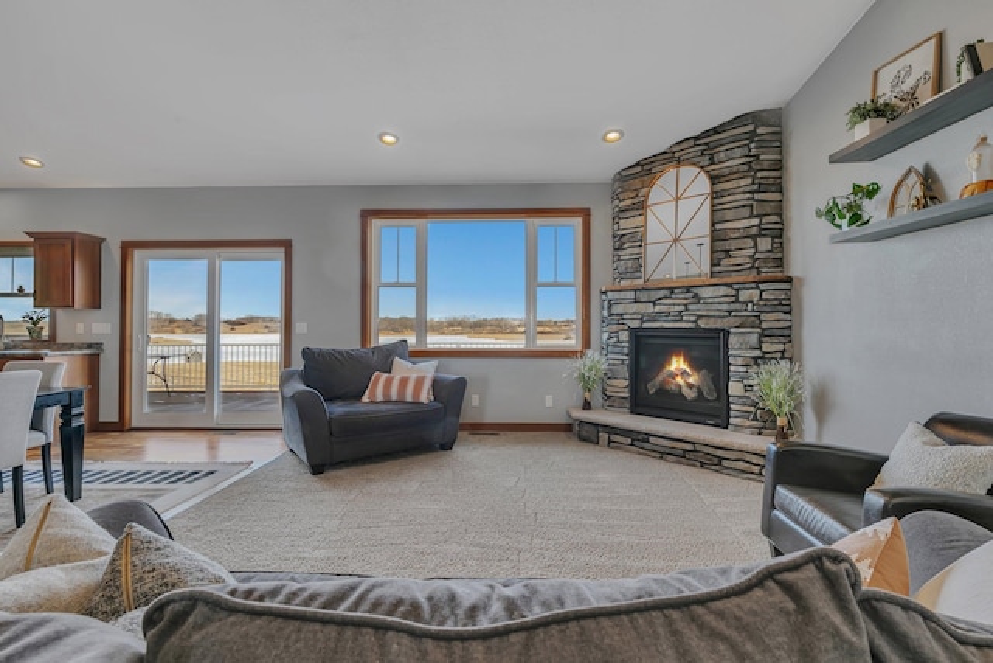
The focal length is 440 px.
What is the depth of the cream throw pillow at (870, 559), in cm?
65.9
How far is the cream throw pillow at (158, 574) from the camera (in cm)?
56.6
